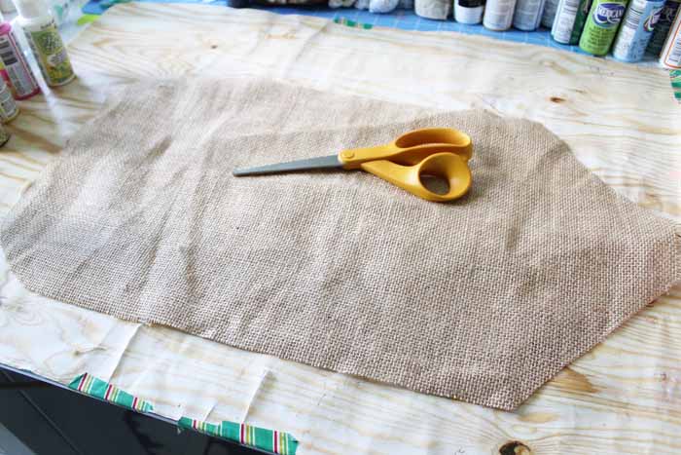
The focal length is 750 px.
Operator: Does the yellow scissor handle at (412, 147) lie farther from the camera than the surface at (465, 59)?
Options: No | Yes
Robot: No
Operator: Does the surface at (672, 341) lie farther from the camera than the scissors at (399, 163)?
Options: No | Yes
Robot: No
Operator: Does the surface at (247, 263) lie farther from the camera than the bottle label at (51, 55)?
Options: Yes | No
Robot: No
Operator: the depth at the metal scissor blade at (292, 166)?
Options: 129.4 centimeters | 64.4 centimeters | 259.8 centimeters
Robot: 64.4 centimeters
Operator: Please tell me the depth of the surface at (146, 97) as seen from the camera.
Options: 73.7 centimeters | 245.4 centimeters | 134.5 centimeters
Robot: 73.7 centimeters
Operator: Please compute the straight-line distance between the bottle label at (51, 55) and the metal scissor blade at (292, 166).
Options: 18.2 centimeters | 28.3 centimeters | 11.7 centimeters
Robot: 28.3 centimeters
